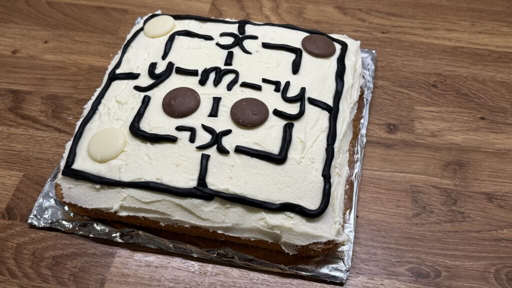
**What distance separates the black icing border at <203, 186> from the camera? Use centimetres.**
42.0 centimetres

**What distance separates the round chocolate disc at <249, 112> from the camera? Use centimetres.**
44.8 centimetres

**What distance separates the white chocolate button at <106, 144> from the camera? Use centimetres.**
43.8 centimetres

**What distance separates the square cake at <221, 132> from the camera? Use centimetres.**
44.1 centimetres

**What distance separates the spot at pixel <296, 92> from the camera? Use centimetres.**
46.7 centimetres

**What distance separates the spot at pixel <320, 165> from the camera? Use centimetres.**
43.1 centimetres

